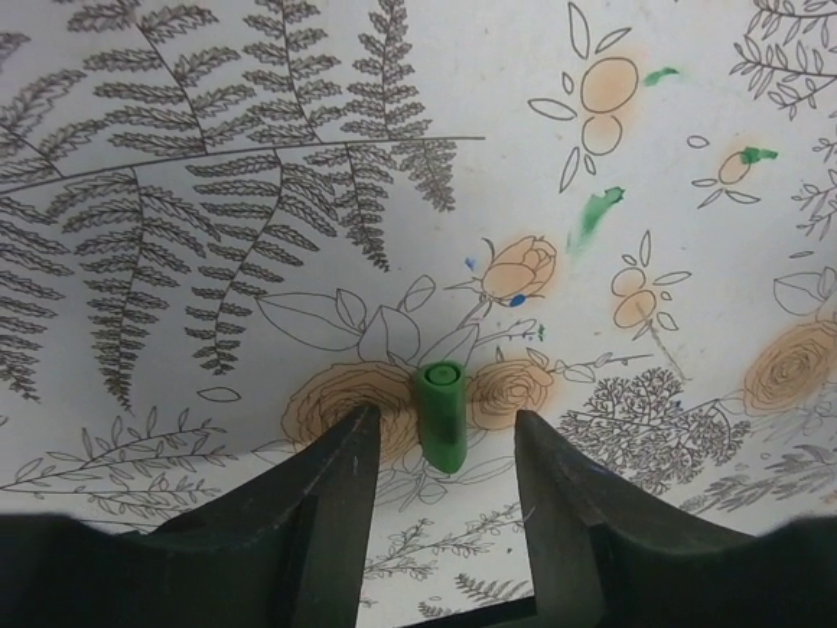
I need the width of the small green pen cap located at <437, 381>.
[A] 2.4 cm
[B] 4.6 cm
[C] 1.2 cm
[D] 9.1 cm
C
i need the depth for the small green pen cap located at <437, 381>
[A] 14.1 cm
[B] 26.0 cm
A
